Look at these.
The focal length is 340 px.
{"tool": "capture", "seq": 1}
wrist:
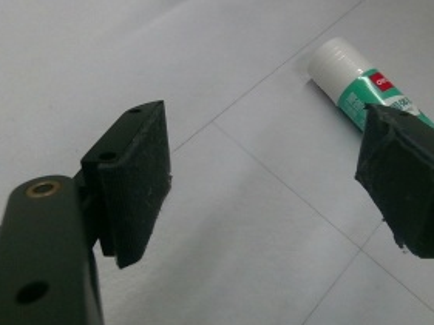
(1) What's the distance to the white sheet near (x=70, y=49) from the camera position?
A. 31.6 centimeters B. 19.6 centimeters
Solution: B. 19.6 centimeters
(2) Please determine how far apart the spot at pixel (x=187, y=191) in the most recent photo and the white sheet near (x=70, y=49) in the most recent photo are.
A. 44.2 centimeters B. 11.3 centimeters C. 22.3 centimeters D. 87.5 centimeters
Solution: B. 11.3 centimeters
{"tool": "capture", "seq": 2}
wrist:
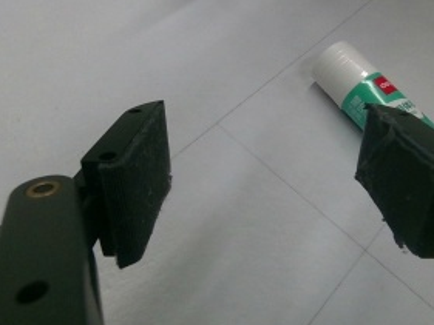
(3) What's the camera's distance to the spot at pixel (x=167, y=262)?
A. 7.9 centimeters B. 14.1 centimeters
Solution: B. 14.1 centimeters
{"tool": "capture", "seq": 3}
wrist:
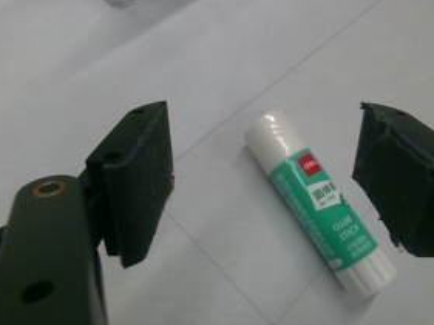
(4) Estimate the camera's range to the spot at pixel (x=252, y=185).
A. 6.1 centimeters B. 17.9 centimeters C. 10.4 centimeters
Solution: B. 17.9 centimeters
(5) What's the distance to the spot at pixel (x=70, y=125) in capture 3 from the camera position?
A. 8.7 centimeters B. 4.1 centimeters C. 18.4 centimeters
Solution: C. 18.4 centimeters
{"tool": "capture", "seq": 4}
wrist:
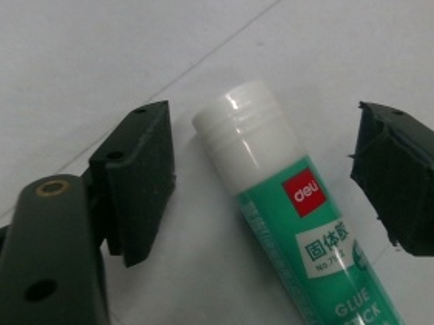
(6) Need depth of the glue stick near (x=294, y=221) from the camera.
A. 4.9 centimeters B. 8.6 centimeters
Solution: B. 8.6 centimeters
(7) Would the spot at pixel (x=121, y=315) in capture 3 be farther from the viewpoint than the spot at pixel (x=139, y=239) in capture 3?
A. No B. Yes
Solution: B. Yes
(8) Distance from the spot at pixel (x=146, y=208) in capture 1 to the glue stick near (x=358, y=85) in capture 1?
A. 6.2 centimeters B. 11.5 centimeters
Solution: B. 11.5 centimeters
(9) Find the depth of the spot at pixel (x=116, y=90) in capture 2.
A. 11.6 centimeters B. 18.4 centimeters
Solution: B. 18.4 centimeters
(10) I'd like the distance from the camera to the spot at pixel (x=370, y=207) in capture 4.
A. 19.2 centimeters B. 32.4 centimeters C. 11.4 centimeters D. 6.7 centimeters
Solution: C. 11.4 centimeters
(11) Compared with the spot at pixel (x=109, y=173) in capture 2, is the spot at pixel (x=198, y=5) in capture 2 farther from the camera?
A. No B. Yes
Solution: B. Yes
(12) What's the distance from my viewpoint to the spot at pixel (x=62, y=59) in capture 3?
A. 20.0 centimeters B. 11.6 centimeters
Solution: A. 20.0 centimeters
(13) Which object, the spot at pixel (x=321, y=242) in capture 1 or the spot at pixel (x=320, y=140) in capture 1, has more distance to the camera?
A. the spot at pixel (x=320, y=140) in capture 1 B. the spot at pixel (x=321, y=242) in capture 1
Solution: A. the spot at pixel (x=320, y=140) in capture 1
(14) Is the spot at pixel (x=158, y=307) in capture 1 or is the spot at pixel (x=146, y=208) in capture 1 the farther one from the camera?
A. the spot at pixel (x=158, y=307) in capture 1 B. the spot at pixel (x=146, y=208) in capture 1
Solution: A. the spot at pixel (x=158, y=307) in capture 1
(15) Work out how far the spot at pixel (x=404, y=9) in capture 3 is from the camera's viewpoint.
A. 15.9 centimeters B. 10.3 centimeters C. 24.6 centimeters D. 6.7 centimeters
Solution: C. 24.6 centimeters
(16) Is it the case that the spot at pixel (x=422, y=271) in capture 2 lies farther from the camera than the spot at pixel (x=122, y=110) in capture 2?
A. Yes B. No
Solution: B. No
